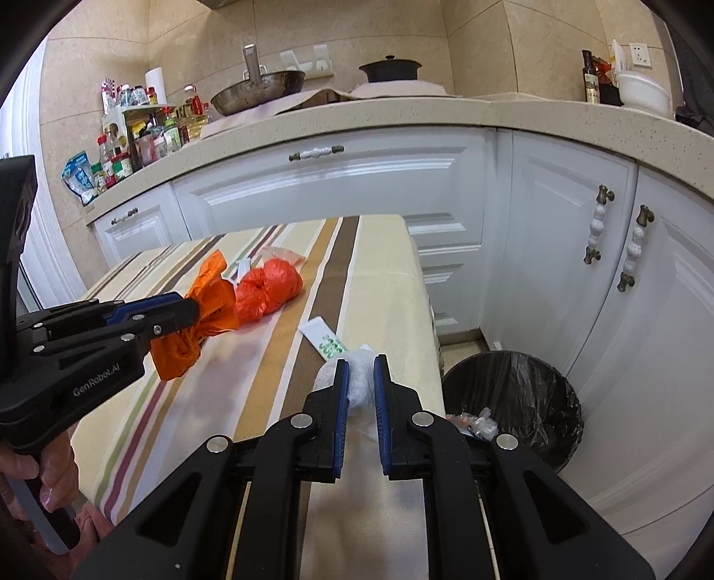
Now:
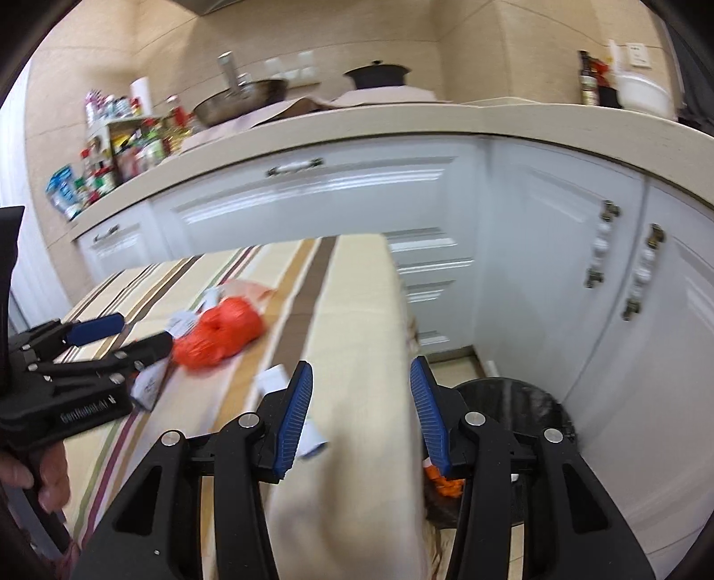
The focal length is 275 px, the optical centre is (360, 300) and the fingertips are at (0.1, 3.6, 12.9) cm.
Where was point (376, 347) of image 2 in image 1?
[405, 303]
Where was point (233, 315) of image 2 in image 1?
[275, 274]
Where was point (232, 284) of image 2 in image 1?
[268, 250]
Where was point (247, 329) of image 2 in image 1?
[288, 288]
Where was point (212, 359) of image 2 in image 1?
[254, 314]
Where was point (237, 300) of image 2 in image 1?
[279, 261]
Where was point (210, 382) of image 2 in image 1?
[251, 336]
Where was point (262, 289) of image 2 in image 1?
[296, 256]
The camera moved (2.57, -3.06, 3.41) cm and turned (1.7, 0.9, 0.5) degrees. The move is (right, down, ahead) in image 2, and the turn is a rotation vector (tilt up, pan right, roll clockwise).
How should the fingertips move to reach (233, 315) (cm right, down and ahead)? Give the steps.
In image 1: (275, 274)
Lens distortion: too large to triangulate
Depth ≈ 22.2 cm
Right of the camera ≈ -11.1 cm
Down from the camera ≈ 1.4 cm
Offset = (right, down, depth) − fingertips = (-11.1, 1.4, 22.2) − (0.1, 3.6, 12.9) = (-11.2, -2.2, 9.3) cm
Would the fingertips close on that exact spot? no
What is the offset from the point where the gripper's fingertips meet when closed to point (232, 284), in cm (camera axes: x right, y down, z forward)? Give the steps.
In image 1: (268, 250)
Lens distortion: too large to triangulate
Depth ≈ 27.8 cm
Right of the camera ≈ -14.1 cm
Down from the camera ≈ -1.7 cm
Offset = (right, down, depth) − fingertips = (-14.1, -1.7, 27.8) − (0.1, 3.6, 12.9) = (-14.2, -5.3, 14.9) cm
Would the fingertips close on that exact spot? no
